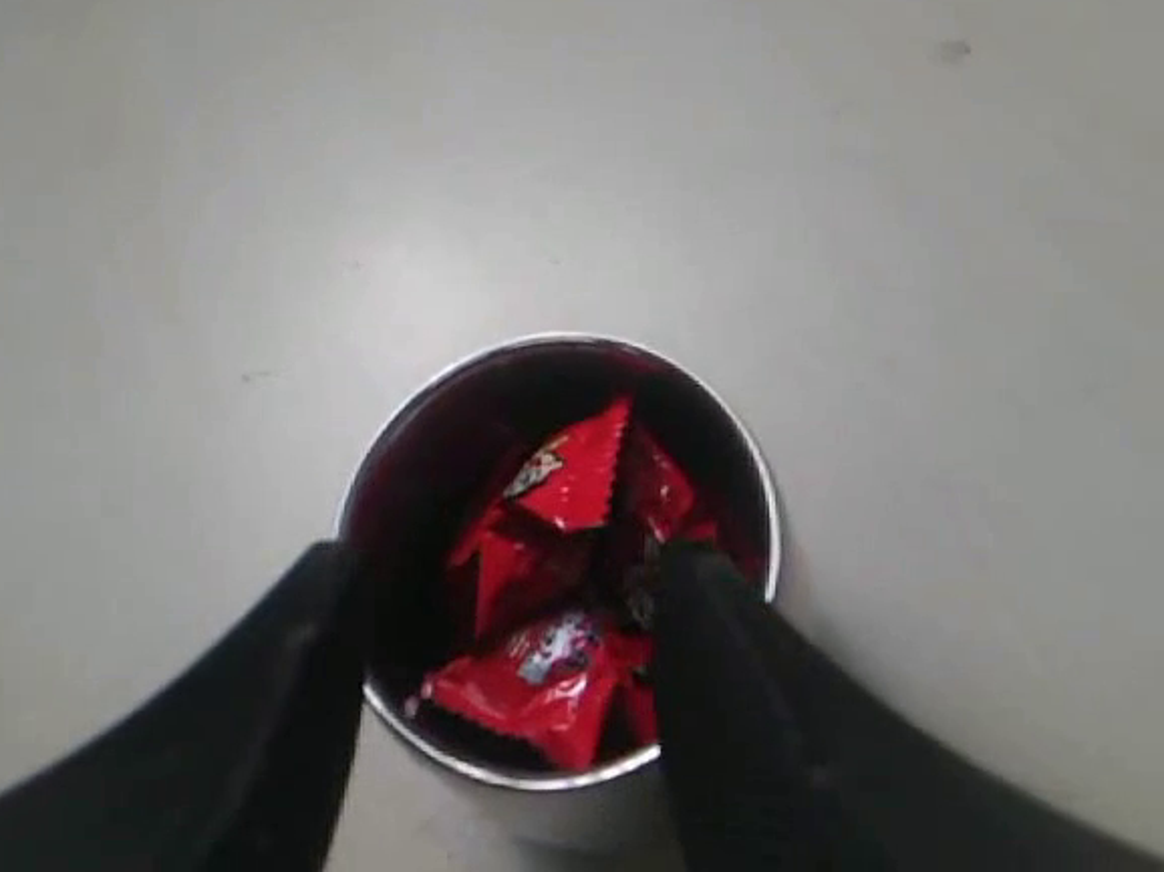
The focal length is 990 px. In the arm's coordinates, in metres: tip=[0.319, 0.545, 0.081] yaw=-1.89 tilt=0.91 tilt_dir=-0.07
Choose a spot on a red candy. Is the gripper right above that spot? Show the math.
Red candy: at (544, 689)
Where the gripper would land: (567, 663)
Gap right in the picture ≈ -0.003 m
Gap up in the picture ≈ -0.003 m
Picture right, in the arm's axes = (cos(yaw), sin(yaw)) = (cos(-1.89), sin(-1.89)) = (-0.314, -0.949)
Picture up, in the arm's axes = (-sin(yaw), cos(yaw)) = (0.949, -0.314)
Move = gap right × picture right + gap up × picture up = -0.003 × (-0.314, -0.949) + (-0.003) × (0.949, -0.314) = (-0.002, 0.004) m
New position = tip + move = (0.319, 0.545) + (-0.002, 0.004) = (0.317, 0.549) m
Length of the move = √((-0.002)² + 0.004²) = 0.004 m
Lined up (within 0.02 m)? 0.004 < 0.02, so yes
